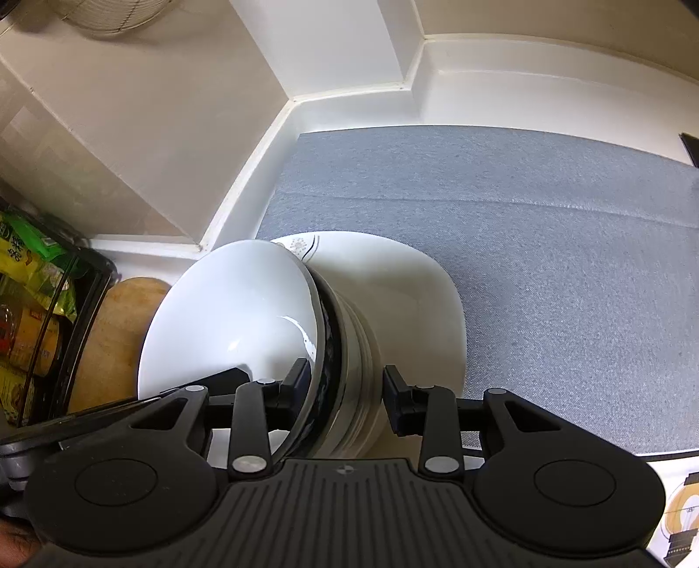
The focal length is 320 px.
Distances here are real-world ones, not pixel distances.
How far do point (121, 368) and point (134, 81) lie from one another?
310mm

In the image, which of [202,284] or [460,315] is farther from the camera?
[460,315]

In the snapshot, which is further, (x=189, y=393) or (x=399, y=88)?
(x=399, y=88)

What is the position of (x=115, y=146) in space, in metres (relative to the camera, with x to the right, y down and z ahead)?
(-0.177, -0.110, 0.188)

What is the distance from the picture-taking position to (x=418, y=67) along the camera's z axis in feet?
1.051

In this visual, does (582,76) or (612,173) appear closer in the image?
(612,173)

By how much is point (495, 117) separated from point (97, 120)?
1.289ft

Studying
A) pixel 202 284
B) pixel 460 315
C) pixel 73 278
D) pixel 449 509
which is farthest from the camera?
pixel 73 278

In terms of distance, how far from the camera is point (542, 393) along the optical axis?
18.4cm

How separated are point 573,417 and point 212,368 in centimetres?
23.1

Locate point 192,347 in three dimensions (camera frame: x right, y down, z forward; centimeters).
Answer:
(-8.2, 3.1, 16.0)

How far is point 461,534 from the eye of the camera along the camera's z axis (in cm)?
3.8

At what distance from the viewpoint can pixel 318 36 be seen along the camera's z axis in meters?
0.268

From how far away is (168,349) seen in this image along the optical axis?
151 millimetres

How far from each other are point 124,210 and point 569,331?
399 mm

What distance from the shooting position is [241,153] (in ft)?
1.031

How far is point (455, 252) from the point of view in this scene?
251 mm

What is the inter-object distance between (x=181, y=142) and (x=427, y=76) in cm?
31.1

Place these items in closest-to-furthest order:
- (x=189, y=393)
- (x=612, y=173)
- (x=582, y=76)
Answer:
(x=189, y=393)
(x=612, y=173)
(x=582, y=76)

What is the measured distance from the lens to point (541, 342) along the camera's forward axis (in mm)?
198

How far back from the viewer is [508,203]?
0.252 m

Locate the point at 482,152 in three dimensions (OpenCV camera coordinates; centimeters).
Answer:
(13.6, -13.5, 28.2)

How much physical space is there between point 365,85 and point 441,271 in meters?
0.254
